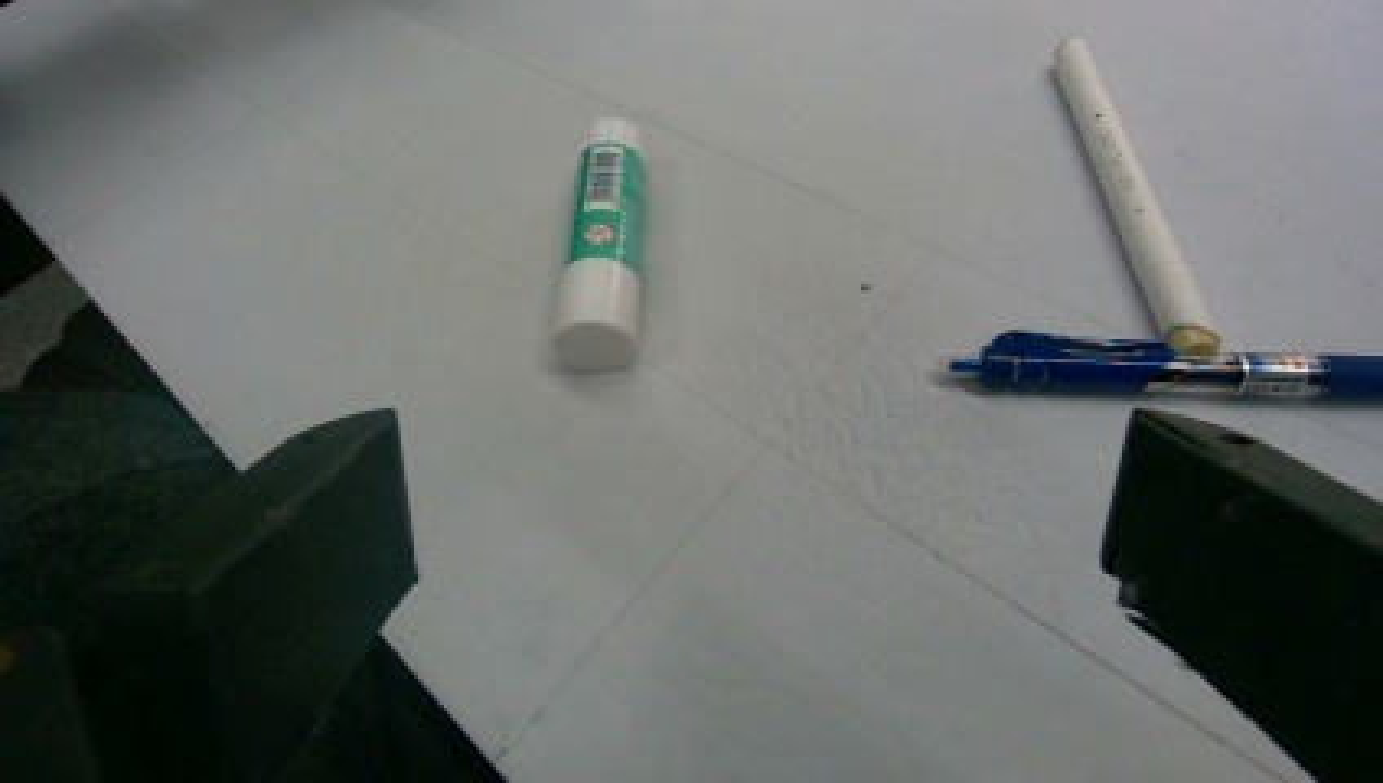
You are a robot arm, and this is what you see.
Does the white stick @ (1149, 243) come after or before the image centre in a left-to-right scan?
After.
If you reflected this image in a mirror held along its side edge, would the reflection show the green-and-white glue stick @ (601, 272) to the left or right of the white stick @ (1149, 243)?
Right.
